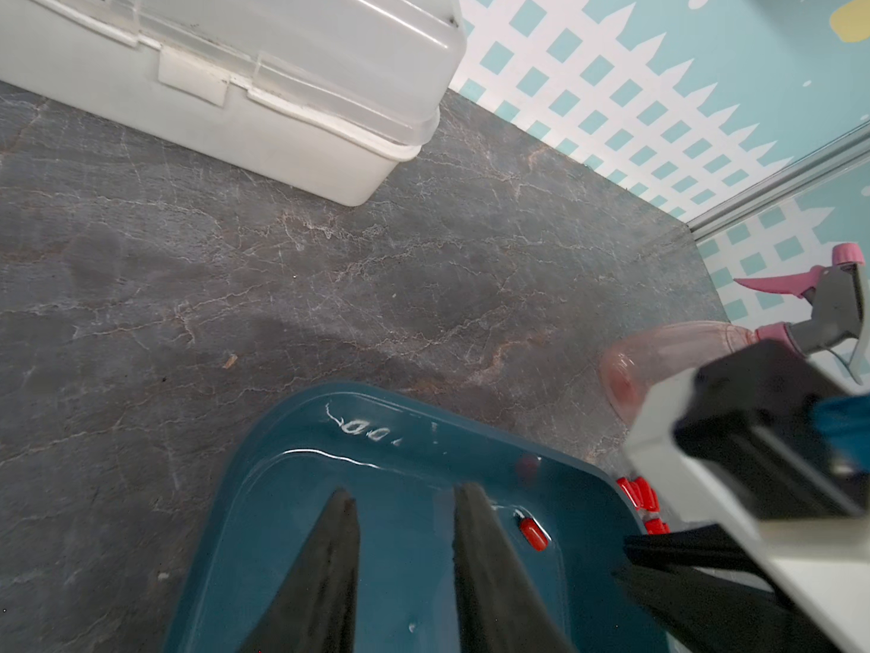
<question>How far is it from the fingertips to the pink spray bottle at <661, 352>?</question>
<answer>Something like 13.3 inches.</answer>
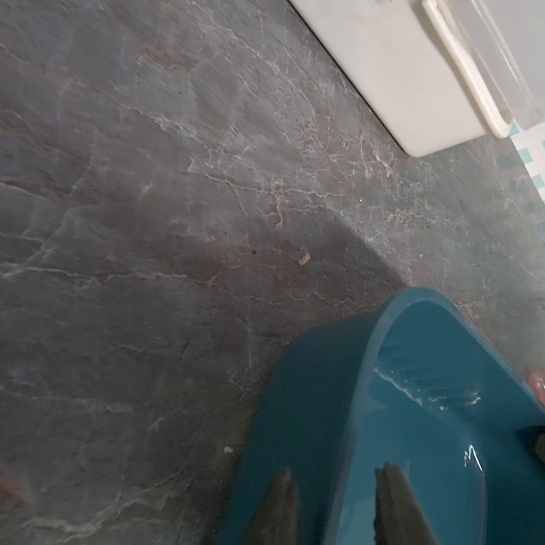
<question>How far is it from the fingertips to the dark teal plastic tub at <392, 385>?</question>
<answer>Something like 5.2 inches.</answer>
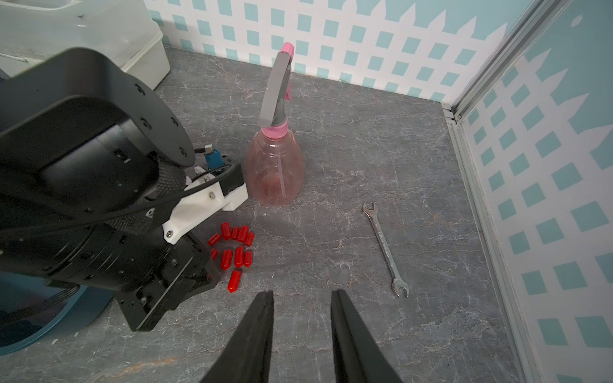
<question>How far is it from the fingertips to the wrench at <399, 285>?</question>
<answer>Something like 10.0 inches.</answer>
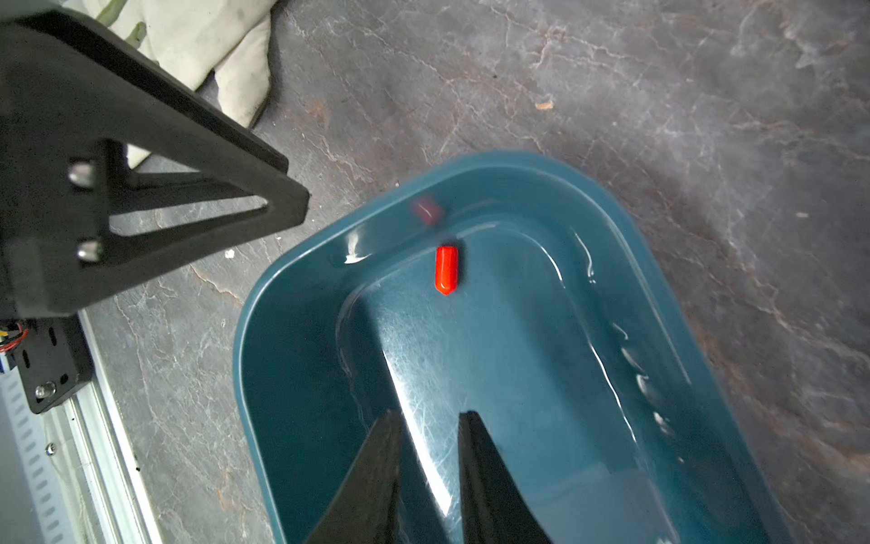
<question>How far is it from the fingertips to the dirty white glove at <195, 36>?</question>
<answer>Something like 11.0 inches.</answer>
